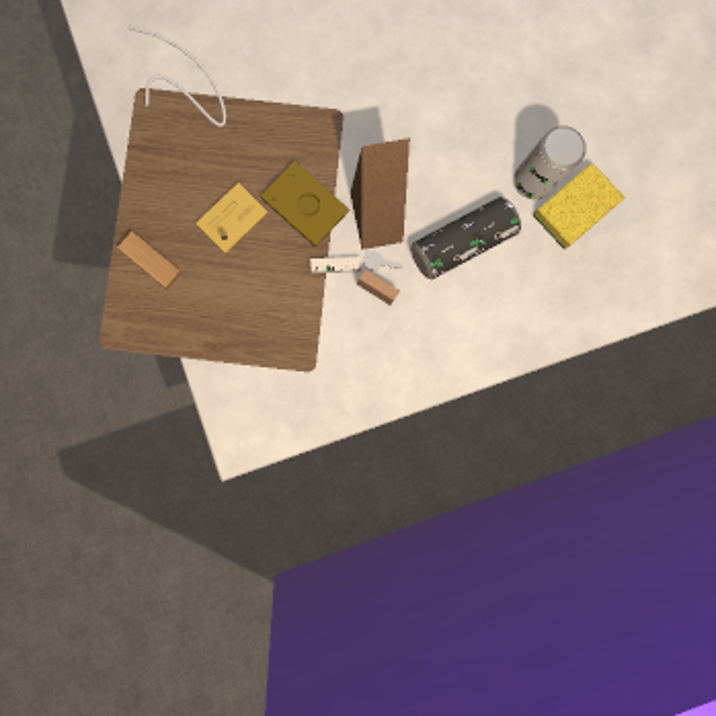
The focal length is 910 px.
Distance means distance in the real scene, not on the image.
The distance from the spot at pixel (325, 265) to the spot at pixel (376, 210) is 0.101 m.
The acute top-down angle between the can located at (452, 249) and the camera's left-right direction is 29°.
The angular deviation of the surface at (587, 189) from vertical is 90°.
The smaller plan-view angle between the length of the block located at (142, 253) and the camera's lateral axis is 39°.
